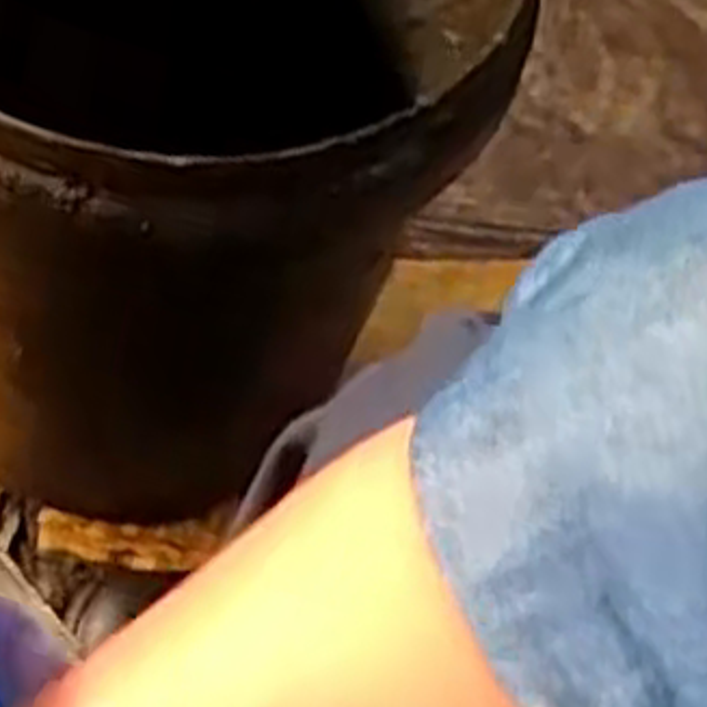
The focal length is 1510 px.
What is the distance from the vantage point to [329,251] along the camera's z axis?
575 mm

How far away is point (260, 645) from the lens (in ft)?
0.953

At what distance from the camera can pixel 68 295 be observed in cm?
57.7

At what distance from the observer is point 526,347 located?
11.32 inches

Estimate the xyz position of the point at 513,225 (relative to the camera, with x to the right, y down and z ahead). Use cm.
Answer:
(9.2, -7.5, 89.2)

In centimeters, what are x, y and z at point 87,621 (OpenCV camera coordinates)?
(-12.8, 12.9, 73.1)

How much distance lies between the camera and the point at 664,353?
26.6cm

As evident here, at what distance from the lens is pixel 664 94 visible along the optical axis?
36.87 inches

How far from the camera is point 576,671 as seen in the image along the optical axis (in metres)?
0.272

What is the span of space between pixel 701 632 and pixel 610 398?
0.041 meters

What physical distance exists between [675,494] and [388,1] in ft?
1.620

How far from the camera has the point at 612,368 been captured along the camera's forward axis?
27.2cm

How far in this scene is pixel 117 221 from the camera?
0.533 meters

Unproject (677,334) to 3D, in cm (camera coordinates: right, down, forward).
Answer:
(5.5, -0.4, 26.6)
